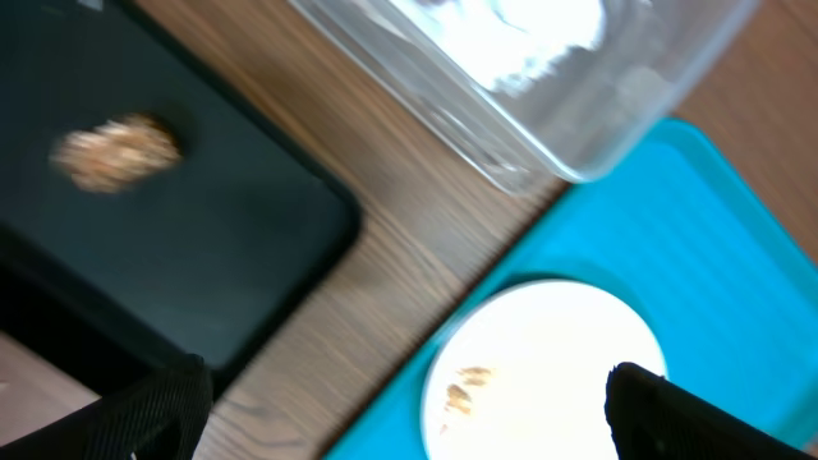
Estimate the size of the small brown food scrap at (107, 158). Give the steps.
Actual size ~ 6.5 cm
Endpoints: (65, 171), (173, 138)
Size in the image = sqrt((173 - 65)**2 + (171 - 138)**2) = 113 px
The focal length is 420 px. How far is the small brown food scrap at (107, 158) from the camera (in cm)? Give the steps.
Depth = focal length * actual size / size in the image = 420 * 6.5 / 113 = 24.2 cm
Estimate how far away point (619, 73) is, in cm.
30.7
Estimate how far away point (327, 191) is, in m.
0.285
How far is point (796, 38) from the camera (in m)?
0.335
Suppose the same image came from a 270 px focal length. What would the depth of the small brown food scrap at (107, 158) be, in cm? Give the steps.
Depth = focal length * actual size / size in the image = 270 * 6.5 / 113 = 15.5 cm
